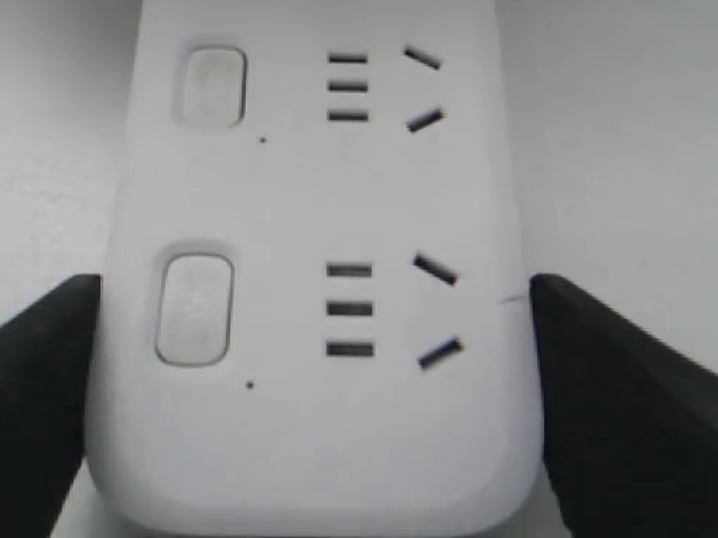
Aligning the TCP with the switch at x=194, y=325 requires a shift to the left.
